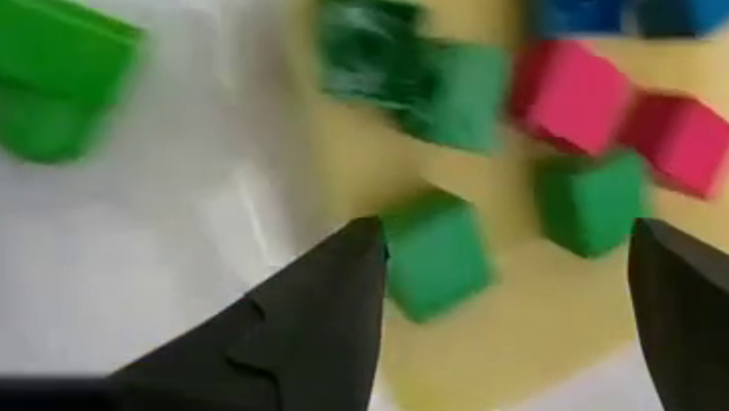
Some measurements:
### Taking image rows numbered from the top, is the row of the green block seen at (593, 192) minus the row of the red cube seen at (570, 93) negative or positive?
Positive

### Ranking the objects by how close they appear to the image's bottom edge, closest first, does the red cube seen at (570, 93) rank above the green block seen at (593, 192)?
No

